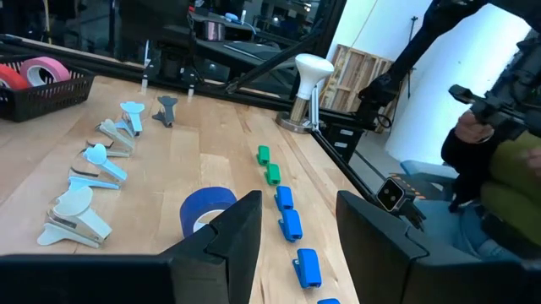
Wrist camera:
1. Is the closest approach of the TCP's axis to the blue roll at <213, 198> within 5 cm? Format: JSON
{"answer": false}
